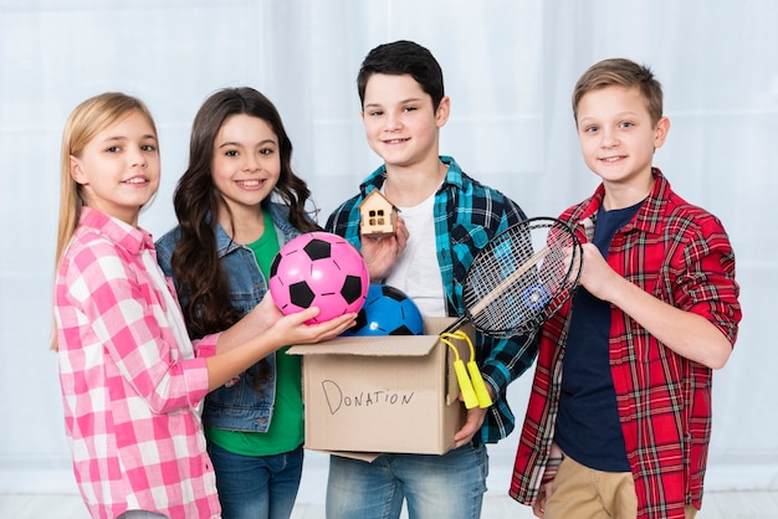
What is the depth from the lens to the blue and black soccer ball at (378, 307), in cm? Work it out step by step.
Edges: (343, 334), (424, 333)
Physical size across the line of sight ≈ 16.0 cm
Apparent size = √((424 − 343)² + (334 − 333)²) = 81 px
Focal length ≈ 880 px
Depth = focal length × physical size ÷ apparent size = 880 × 16.0 ÷ 81 = 173.8 cm
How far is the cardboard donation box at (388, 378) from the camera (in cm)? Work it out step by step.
Edges: (302, 388), (459, 389)
Physical size across the line of sight ≈ 29.2 cm
Apparent size = √((459 − 302)² + (389 − 388)²) = 157 px
Depth = focal length × physical size ÷ apparent size = 880 × 29.2 ÷ 157 = 163.7 cm
